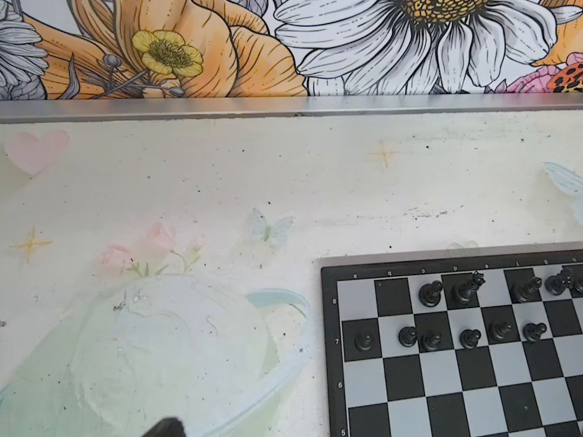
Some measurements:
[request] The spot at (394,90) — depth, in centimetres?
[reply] Depth: 49.2cm.
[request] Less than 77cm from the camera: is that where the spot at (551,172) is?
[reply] yes
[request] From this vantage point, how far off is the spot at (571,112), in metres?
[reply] That's 0.457m.
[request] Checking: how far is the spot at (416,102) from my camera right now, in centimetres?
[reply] The camera is 47.9cm from the spot at (416,102).
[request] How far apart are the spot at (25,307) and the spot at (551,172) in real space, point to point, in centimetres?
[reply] About 52.2cm, straight-line.
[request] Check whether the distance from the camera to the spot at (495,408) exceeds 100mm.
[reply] yes
